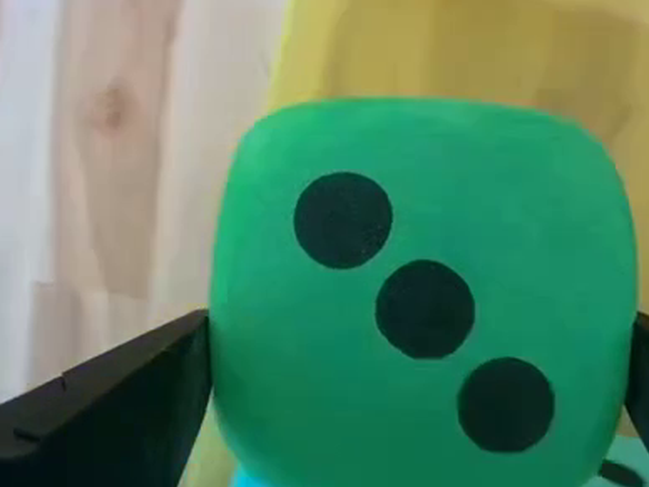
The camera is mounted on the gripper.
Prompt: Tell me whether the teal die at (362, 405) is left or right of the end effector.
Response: left

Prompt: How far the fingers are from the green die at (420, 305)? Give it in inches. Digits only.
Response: 0.7

